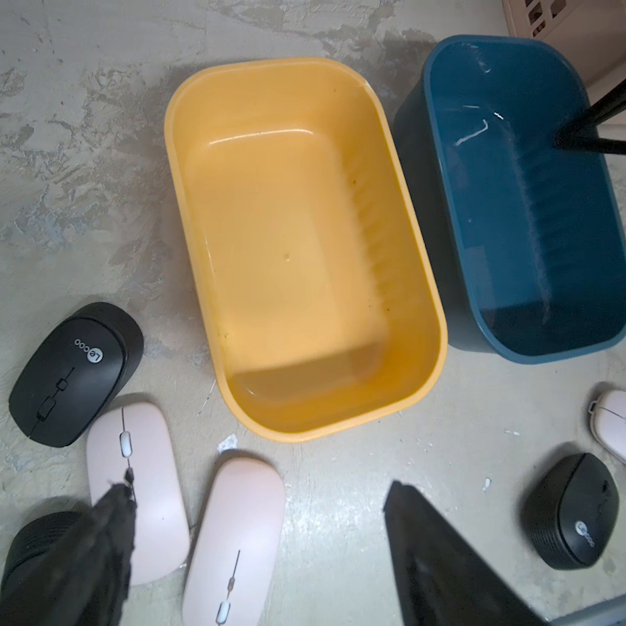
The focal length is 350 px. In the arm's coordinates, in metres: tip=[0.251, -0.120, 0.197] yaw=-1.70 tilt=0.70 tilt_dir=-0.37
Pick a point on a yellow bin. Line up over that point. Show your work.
Yellow bin: pixel (323, 314)
Spot straight below the gripper: (222, 424)
Offset right in the picture ≈ 0.082 m
Offset up in the picture ≈ 0.082 m
Picture right, in the arm's axes = (cos(yaw), sin(yaw)) = (cos(-1.70), sin(-1.70)) = (-0.129, -0.992)
Picture up, in the arm's axes = (-sin(yaw), cos(yaw)) = (0.992, -0.129)
Move = offset right · picture right + offset up · picture up = 0.082 · (-0.129, -0.992) + 0.082 · (0.992, -0.129) = (0.071, -0.092) m
Goal = tip + move = (0.251, -0.120) + (0.071, -0.092) = (0.322, -0.212) m
Length of the move = √(0.071² + (-0.092)²) = 0.116 m
Lined up before moving (within 0.02 m)? 0.116 ≥ 0.02, so no
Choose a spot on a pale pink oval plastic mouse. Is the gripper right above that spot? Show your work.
Pale pink oval plastic mouse: pixel (233, 559)
Spot straight below the gripper: (222, 424)
Offset right in the picture ≈ 0.010 m
Offset up in the picture ≈ -0.087 m
Picture right, in the arm's axes = (cos(yaw), sin(yaw)) = (cos(-1.70), sin(-1.70)) = (-0.129, -0.992)
Picture up, in the arm's axes = (-sin(yaw), cos(yaw)) = (0.992, -0.129)
Move = offset right · picture right + offset up · picture up = 0.010 · (-0.129, -0.992) + (-0.087) · (0.992, -0.129) = (-0.088, 0.001) m
Goal = tip + move = (0.251, -0.120) + (-0.088, 0.001) = (0.163, -0.119) m
Length of the move = √((-0.088)² + 0.001²) = 0.088 m
Lined up (within 0.02 m)? 0.088 ≥ 0.02, so no
